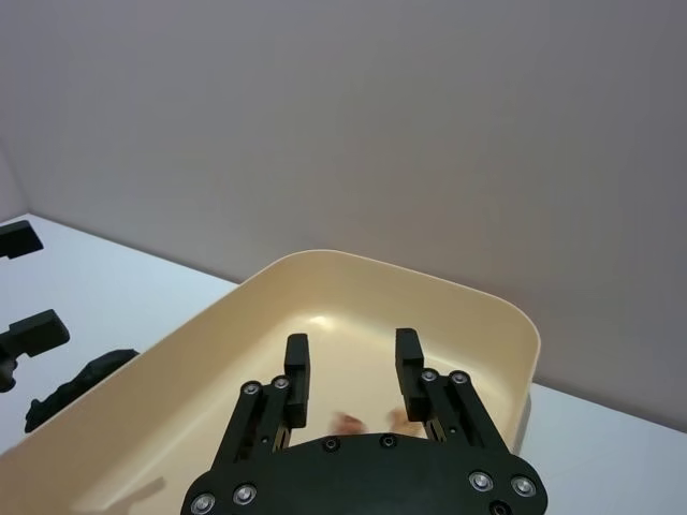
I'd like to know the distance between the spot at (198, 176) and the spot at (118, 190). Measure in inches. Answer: Approximately 6.9 inches.
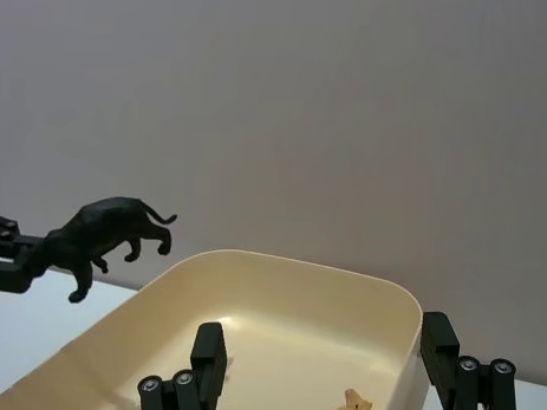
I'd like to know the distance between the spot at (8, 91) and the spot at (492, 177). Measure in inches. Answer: Approximately 19.3 inches.
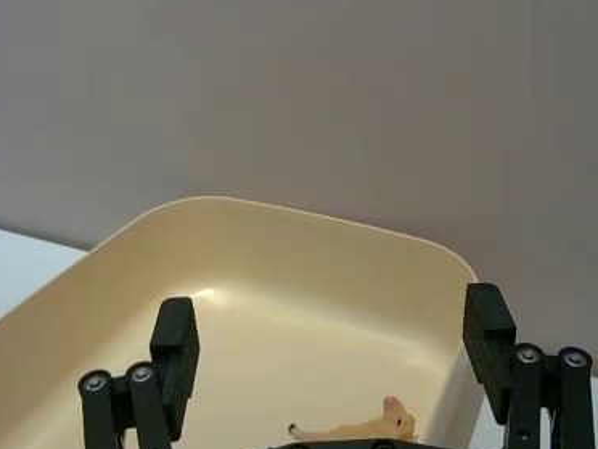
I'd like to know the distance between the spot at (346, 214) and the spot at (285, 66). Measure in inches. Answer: Approximately 4.2 inches.
